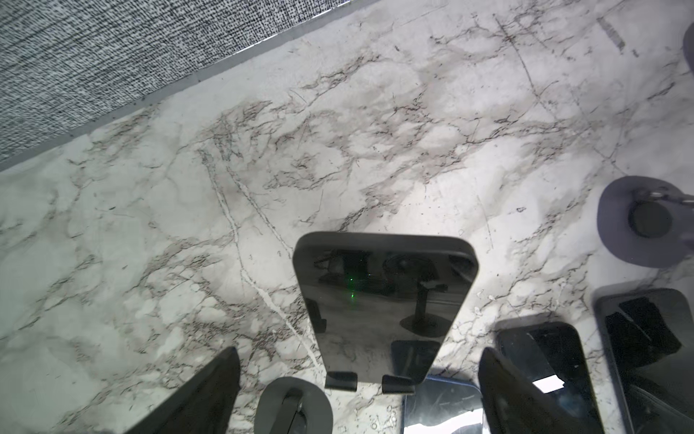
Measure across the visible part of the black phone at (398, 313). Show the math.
Physical size ≈ 6.5 cm
Edges: (306, 309), (455, 317)
Size in pixels = √((455 − 306)² + (317 − 309)²) = 149 px
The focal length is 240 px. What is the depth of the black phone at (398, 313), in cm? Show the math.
Distance from the camera = focal length × physical size ÷ size in pixels = 240 × 6.5 ÷ 149 = 10.5 cm
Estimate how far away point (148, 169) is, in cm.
29.3
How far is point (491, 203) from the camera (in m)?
0.245
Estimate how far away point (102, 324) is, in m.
0.278
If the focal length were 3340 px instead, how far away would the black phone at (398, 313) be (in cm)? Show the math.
Distance from the camera = focal length × physical size ÷ size in pixels = 3340 × 6.5 ÷ 149 = 145.7 cm
